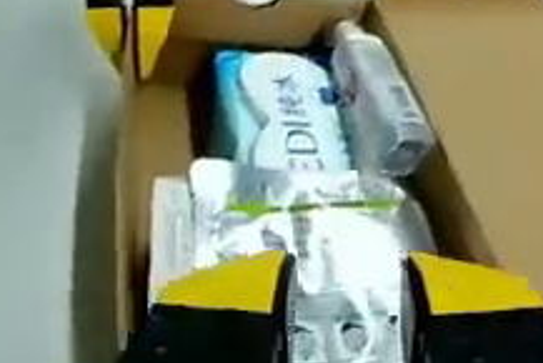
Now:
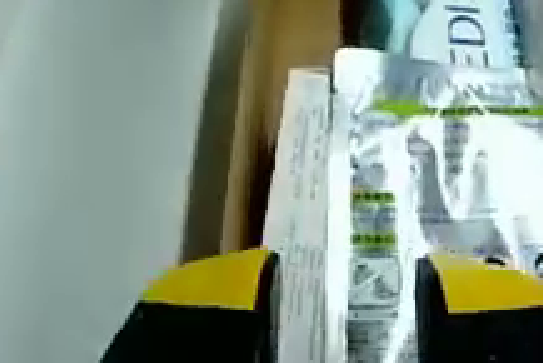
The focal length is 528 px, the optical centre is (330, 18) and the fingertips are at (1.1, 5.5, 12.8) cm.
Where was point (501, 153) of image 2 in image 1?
[343, 239]
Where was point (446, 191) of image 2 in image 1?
[299, 272]
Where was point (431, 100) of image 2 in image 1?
[276, 200]
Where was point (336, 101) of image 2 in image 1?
[196, 204]
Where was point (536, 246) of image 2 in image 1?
[386, 310]
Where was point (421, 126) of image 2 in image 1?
[271, 222]
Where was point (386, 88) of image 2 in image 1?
[237, 192]
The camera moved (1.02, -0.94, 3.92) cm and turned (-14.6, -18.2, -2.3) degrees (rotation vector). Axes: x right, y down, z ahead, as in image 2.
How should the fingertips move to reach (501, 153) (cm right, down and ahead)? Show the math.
Match in image 1: (343, 239)
Lens distortion: too large to triangulate
Depth ≈ 19.2 cm
Right of the camera ≈ 6.6 cm
Down from the camera ≈ 5.2 cm
From the fingertips = (right, down, depth) − fingertips = (6.6, 5.2, 19.2) − (1.1, 5.5, 12.8) = (5.5, -0.3, 6.4) cm
Is that point where the fingertips would close? no
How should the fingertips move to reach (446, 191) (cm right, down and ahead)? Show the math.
Match in image 1: (299, 272)
Lens distortion: too large to triangulate
Depth ≈ 18.1 cm
Right of the camera ≈ 4.2 cm
Down from the camera ≈ 6.3 cm
From the fingertips = (right, down, depth) − fingertips = (4.2, 6.3, 18.1) − (1.1, 5.5, 12.8) = (3.1, 0.8, 5.3) cm
Is that point where the fingertips would close? no
